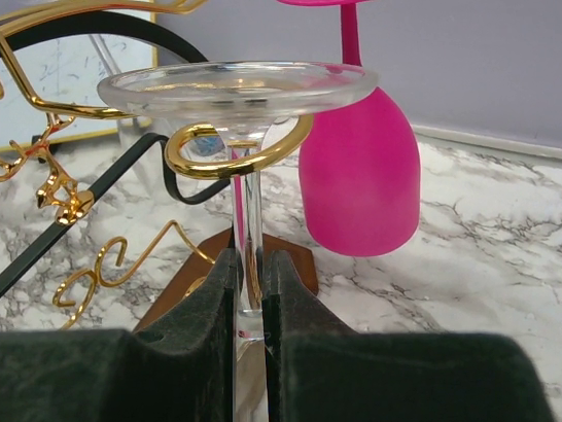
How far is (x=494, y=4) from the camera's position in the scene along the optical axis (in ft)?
1.25

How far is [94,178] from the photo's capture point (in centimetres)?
55.1

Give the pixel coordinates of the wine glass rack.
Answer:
(202, 168)

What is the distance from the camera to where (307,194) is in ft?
0.89

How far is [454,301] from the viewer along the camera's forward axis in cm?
34.8

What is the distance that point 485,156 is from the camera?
0.45 meters

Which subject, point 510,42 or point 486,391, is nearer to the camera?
point 486,391

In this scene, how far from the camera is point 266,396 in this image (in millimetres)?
323

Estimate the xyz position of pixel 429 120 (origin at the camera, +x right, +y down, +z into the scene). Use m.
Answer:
(0.186, -0.113, 0.508)

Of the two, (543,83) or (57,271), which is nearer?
(543,83)

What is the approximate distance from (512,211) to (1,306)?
1.778 feet

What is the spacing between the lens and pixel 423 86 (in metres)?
0.48

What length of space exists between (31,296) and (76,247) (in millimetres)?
70

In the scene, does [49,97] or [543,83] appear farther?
[49,97]

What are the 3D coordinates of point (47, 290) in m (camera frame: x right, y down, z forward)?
(-0.255, 0.087, 0.436)

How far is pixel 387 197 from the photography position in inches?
9.76

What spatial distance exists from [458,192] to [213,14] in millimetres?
399

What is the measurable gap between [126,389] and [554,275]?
1.318 feet

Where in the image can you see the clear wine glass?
[237,88]
